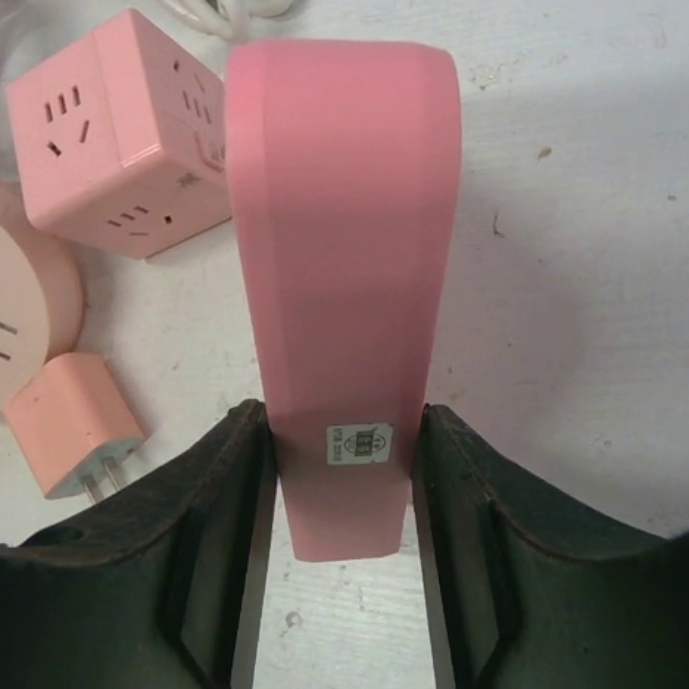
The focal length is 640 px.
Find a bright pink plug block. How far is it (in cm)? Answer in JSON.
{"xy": [115, 106], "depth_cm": 20.6}
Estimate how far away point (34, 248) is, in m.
0.243
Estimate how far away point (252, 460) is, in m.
0.118
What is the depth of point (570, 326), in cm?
20.4
